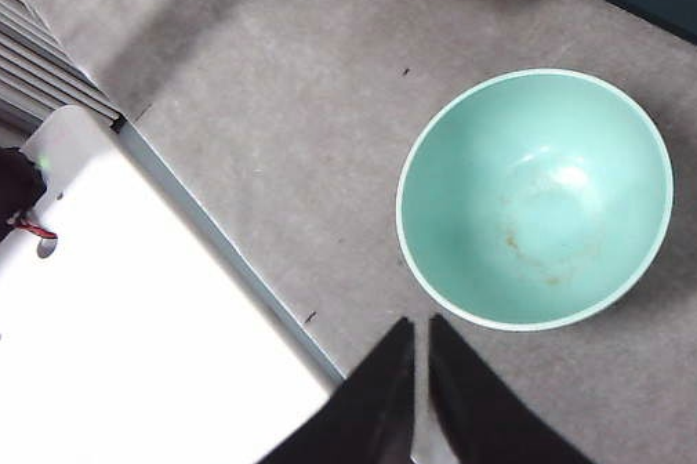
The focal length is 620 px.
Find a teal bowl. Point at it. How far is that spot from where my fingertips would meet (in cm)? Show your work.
Where the fingertips would meet: at (422, 336), depth ≈ 12.3 cm
Teal bowl: at (537, 182), depth ≈ 32.4 cm
Forward = object depth − fingertip depth = 32.4 − 12.3 = 20.1 cm
Right of the fingertips ≈ 6.1 cm
Down from the fingertips ≈ -3.2 cm
Straight-line distance = √(forward² + right² + down²) = √(20.1² + 6.1² + (-3.2)²) = 21.2 cm
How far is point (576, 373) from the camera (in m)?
0.288
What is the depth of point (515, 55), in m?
0.360
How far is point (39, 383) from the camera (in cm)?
40.5
